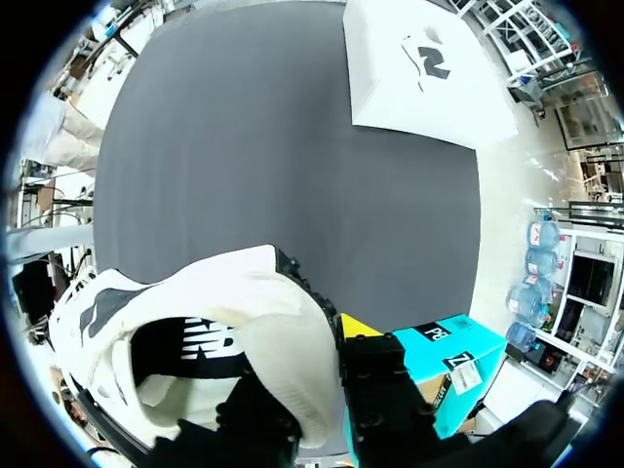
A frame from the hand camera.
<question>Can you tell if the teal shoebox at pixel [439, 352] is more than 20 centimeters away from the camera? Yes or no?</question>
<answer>yes</answer>
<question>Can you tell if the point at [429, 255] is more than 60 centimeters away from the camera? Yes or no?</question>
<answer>no</answer>
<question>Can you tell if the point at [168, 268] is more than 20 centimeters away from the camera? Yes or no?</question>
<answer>yes</answer>
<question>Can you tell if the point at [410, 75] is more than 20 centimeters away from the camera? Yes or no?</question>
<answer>yes</answer>
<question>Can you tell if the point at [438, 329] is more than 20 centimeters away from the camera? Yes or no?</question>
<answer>yes</answer>
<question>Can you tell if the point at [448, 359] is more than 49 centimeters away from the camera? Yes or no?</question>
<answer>no</answer>
